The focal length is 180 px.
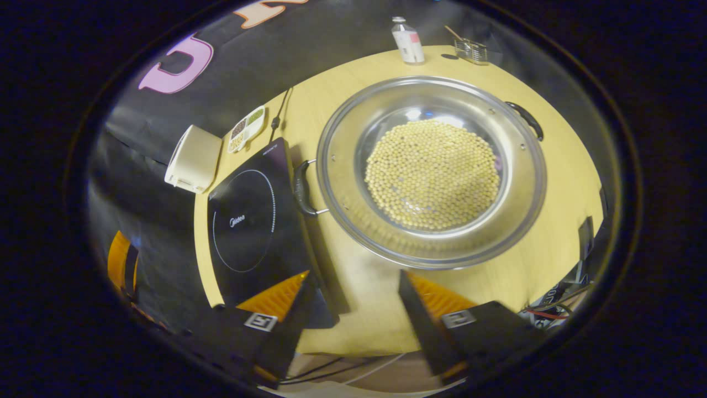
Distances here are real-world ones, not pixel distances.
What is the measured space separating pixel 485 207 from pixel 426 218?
8.8 cm

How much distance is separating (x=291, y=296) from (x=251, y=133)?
18.54 inches

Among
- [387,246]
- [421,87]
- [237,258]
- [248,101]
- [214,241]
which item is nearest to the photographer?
[387,246]

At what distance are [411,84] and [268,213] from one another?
0.322m

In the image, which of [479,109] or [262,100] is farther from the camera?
[262,100]

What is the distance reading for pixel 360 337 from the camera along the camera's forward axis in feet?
0.637

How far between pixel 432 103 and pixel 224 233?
46.1cm

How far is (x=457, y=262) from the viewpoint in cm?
14.5

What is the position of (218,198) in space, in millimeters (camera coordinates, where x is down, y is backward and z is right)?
(-11, -302, -295)

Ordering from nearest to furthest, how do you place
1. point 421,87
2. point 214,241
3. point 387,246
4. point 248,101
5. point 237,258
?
point 387,246, point 421,87, point 237,258, point 214,241, point 248,101

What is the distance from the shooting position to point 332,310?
0.186 meters

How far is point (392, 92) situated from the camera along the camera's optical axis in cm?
22.6

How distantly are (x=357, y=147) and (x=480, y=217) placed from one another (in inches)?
8.30

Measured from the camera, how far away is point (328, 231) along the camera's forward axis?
256 mm

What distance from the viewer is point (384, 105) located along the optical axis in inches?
9.61

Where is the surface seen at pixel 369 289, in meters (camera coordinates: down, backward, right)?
(0.134, -0.214, 0.021)

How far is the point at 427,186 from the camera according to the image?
22.6cm

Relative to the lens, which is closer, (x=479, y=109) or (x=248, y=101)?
(x=479, y=109)

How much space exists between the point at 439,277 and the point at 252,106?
0.704m

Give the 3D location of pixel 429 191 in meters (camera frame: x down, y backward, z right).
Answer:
(-0.018, -0.224, 0.103)

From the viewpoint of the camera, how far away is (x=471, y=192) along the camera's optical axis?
20.0cm

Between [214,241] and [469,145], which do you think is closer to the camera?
[469,145]

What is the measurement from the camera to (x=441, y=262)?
0.495 ft
